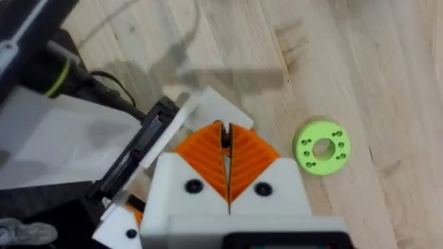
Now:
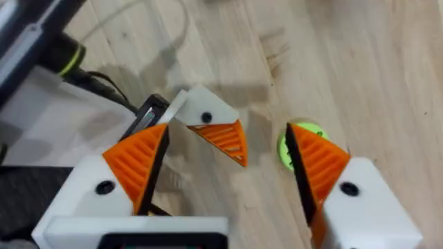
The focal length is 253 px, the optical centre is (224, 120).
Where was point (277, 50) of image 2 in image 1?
[294, 43]
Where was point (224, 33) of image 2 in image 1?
[237, 26]
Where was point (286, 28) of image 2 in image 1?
[305, 19]
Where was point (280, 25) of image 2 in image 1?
[298, 17]
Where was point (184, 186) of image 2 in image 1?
hidden
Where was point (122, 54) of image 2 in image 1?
[130, 49]
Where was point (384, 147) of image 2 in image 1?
[409, 148]
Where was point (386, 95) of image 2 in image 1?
[413, 92]
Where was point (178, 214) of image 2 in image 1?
hidden
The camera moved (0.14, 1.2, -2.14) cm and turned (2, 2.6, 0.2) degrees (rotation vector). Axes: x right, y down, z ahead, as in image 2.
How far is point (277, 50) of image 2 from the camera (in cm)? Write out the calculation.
Same point in image 1: (294, 43)
Lens distortion: small
With the camera's turn undone = (294, 43) rotated by (-2, -2.6, -0.2) degrees = (281, 53)
Disparity in x = 281 - 277 = 4 px, too small to triangulate
Depth by eye ≈ 42.5 cm
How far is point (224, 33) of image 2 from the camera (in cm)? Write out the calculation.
Same point in image 1: (237, 26)
Lens distortion: small
With the camera's turn undone = (237, 26) rotated by (-2, -2.6, -0.2) degrees = (225, 36)
Disparity in y = 36 - 33 = 3 px, too small to triangulate
Depth by eye ≈ 41.4 cm
